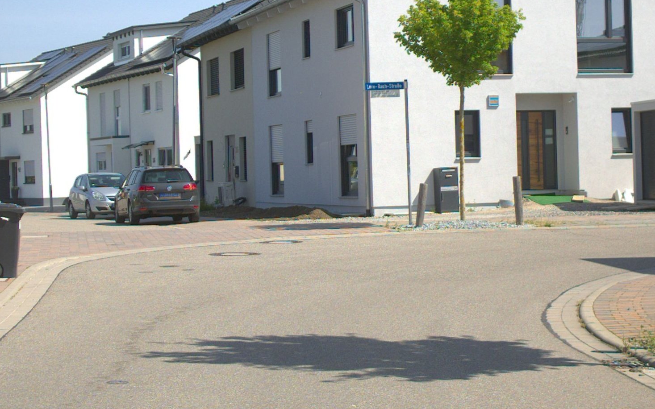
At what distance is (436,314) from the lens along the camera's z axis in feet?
51.0

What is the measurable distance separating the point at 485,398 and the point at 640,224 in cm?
2140

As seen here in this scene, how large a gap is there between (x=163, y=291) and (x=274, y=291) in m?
1.32

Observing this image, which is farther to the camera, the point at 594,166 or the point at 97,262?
the point at 594,166

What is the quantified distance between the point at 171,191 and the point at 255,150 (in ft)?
42.9

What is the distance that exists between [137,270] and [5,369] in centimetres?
996

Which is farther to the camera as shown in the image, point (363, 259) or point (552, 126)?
point (552, 126)

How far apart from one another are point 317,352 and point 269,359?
642 millimetres

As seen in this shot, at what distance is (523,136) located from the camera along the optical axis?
38.7 m

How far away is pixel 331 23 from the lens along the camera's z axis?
41717 mm

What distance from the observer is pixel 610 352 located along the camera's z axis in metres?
12.8

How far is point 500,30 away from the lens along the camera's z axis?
96.9 feet

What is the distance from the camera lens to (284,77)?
154 feet

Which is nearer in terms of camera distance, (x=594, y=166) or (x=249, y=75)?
(x=594, y=166)

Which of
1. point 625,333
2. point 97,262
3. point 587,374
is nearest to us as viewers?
point 587,374

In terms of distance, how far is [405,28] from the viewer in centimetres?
3779

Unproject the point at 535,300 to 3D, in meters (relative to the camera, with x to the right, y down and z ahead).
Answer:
(2.32, 1.06, 17.10)

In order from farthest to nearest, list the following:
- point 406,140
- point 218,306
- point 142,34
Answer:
point 142,34, point 406,140, point 218,306

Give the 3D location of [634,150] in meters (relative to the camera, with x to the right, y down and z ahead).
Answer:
(7.94, -1.38, 39.70)

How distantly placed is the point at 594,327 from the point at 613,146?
25606 millimetres

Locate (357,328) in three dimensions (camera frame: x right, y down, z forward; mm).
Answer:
(277, 1144, 14221)

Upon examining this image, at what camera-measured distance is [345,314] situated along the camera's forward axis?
15.5 meters

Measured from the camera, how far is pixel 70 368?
11387 mm
